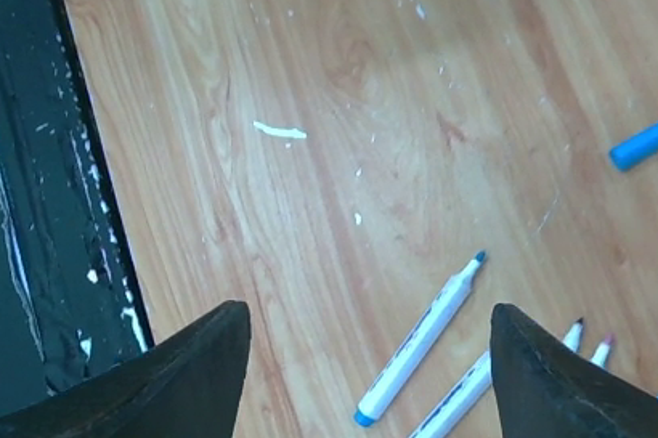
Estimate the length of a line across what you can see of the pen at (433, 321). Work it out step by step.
Physical size ≈ 11.0 cm
Opposite edges: (359, 422), (484, 253)
Apparent size = √((484 − 359)² + (422 − 253)²) = 210 px
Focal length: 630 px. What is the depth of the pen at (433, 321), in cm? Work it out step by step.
Distance = focal length × physical size ÷ apparent size = 630 × 11.0 ÷ 210 = 33.0 cm
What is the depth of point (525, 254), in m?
0.331
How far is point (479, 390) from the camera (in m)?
0.320
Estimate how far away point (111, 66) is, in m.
0.392
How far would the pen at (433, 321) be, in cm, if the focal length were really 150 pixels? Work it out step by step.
Distance = focal length × physical size ÷ apparent size = 150 × 11.0 ÷ 210 = 7.9 cm
